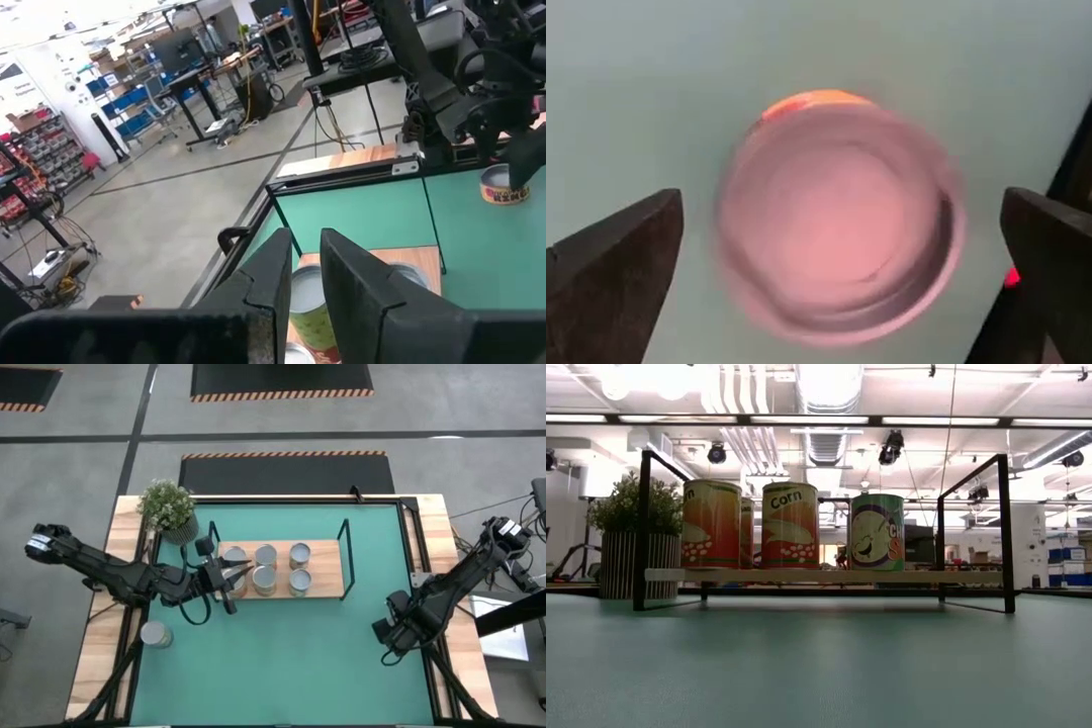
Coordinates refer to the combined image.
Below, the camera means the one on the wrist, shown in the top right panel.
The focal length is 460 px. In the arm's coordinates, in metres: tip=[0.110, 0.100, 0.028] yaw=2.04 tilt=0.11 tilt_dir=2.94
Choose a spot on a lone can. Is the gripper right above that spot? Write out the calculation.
Lone can: pixel (840, 216)
Spot straight below the gripper: (845, 188)
Offset right in the image ~ -0.001 m
Offset up in the image ~ -0.008 m
Image right, in the arm's axes = (cos(yaw), sin(yaw)) = (cos(2.04), sin(2.04)) = (-0.452, 0.892)
Image up, in the arm's axes = (-sin(yaw), cos(yaw)) = (-0.892, -0.452)
Move = offset right * image right + offset up * image up = -0.001 * (-0.452, 0.892) + (-0.008) * (-0.892, -0.452) = (0.008, 0.003) m
Goal = tip + move = (0.110, 0.100) + (0.008, 0.003) = (0.118, 0.103) m
Length of the move = sqrt(0.008**2 + 0.003**2) = 0.009 m
Lined up (within 0.02 m)? 0.009 < 0.02, so yes
